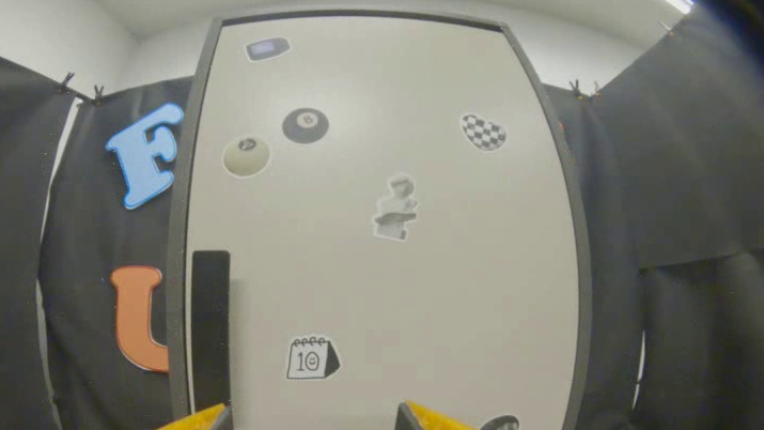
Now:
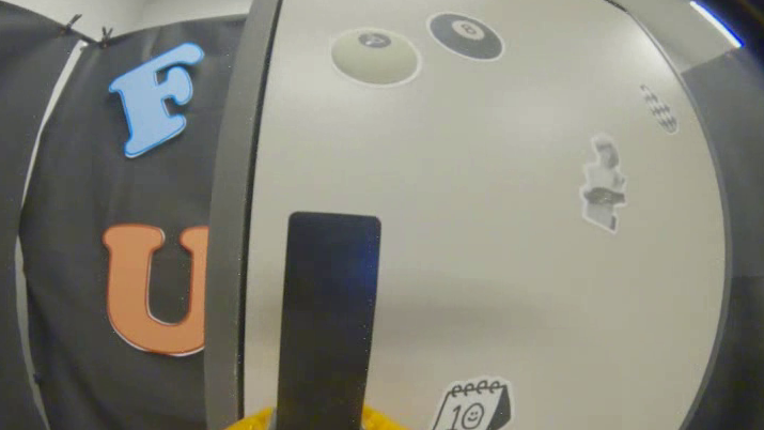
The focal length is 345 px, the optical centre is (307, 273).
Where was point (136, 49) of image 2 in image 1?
[126, 108]
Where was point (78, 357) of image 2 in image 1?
[93, 379]
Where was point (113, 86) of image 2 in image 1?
[110, 144]
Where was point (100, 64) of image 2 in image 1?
[96, 121]
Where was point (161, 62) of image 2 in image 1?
[149, 122]
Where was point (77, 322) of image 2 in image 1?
[91, 349]
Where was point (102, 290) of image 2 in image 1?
[112, 321]
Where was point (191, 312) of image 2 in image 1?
hidden
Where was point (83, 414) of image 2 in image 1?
out of view
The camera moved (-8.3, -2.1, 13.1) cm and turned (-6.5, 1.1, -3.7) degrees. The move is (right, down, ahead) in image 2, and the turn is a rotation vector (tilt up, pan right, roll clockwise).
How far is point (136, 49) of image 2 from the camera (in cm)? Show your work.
Match in image 1: (126, 108)
Lens distortion: too large to triangulate
Estimated depth ≈ 72.5 cm
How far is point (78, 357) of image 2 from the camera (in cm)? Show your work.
Match in image 1: (93, 379)
Lens distortion: too large to triangulate
Estimated depth ≈ 63.3 cm
